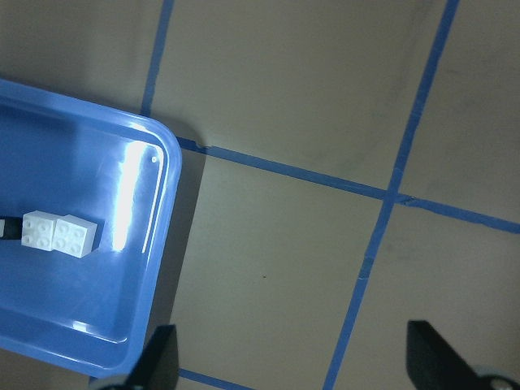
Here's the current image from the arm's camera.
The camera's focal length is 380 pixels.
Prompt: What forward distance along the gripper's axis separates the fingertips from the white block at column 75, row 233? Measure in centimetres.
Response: Still 20.5 centimetres.

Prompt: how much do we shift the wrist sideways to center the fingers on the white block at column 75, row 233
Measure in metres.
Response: I'd say 0.193 metres to the left.

